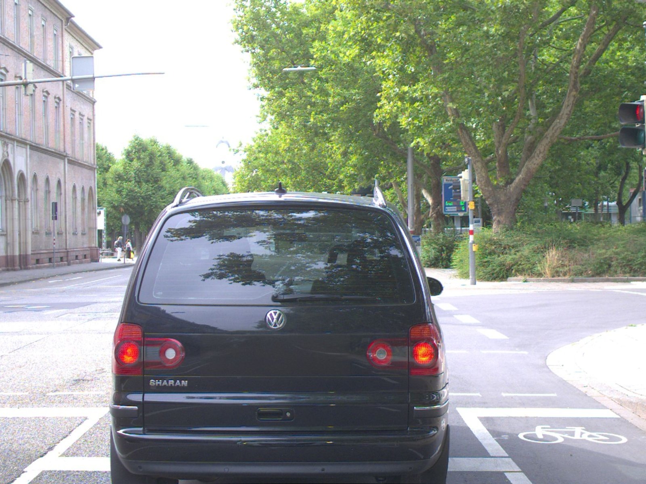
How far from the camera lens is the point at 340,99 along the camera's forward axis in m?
56.0

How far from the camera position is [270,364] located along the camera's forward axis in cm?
647

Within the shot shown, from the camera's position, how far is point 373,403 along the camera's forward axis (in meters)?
6.54

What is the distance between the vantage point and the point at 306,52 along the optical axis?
2294 inches

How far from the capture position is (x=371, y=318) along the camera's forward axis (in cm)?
649

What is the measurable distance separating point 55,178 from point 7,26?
11.3 m

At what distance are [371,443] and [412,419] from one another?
0.22m

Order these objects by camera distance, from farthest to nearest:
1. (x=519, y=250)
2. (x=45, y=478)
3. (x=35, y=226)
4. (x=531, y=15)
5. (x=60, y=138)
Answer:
1. (x=60, y=138)
2. (x=35, y=226)
3. (x=519, y=250)
4. (x=531, y=15)
5. (x=45, y=478)

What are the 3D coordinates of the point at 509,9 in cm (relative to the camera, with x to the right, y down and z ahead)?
(460, -569, 3413)

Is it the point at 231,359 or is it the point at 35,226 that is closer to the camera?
the point at 231,359

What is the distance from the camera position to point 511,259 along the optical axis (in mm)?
39002

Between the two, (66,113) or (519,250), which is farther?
(66,113)

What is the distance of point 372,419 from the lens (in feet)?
21.1

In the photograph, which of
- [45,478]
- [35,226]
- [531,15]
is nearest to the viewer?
[45,478]

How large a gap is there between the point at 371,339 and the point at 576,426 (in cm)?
484

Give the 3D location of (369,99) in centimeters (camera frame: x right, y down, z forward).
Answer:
(215, -658, 6422)

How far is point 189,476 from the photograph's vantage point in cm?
644

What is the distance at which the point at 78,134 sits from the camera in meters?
74.3

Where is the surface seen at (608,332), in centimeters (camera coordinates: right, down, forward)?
(408, 129, 1980)

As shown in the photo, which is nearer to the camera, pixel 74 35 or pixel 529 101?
pixel 529 101

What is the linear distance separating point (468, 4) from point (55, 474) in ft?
113

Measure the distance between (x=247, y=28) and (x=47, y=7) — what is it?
1318 centimetres

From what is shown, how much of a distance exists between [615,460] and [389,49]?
36.0m
